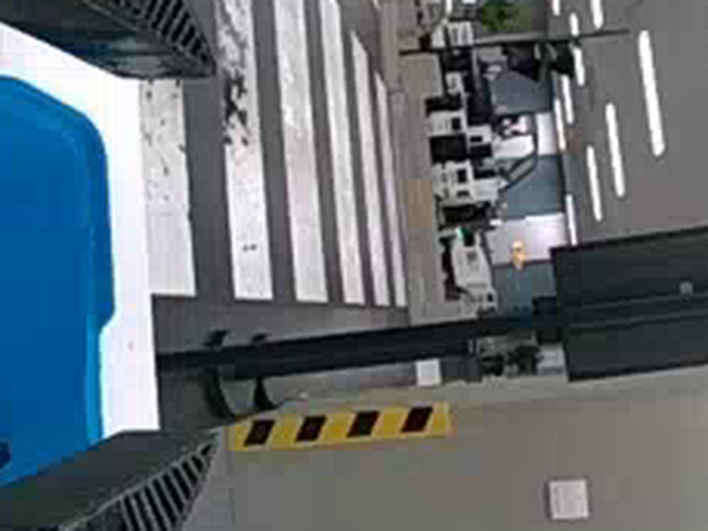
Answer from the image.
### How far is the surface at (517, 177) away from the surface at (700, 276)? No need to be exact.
20 feet

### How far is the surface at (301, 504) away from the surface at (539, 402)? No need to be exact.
3 feet

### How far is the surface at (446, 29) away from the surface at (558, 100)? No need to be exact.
5 feet

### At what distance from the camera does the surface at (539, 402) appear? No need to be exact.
7 feet

